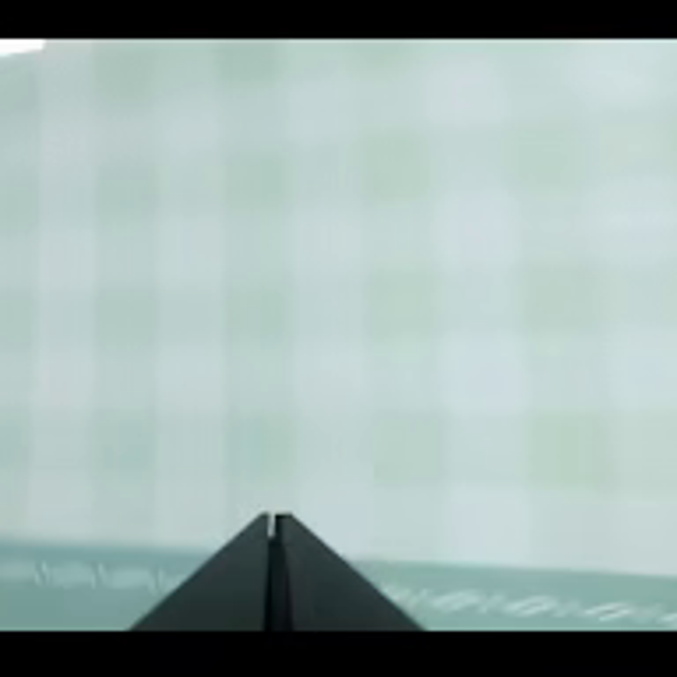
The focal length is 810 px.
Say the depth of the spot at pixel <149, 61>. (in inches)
Approximately 20.5 in.
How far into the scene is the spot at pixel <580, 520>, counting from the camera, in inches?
The spot at pixel <580, 520> sits about 16.5 in away.
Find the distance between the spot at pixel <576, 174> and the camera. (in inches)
Somewhere near 17.7 in.
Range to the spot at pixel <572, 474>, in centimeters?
Estimated at 42.3 cm.
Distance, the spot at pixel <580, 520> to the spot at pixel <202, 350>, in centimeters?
That's roughly 22.6 cm.
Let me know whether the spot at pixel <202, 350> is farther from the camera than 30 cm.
Yes
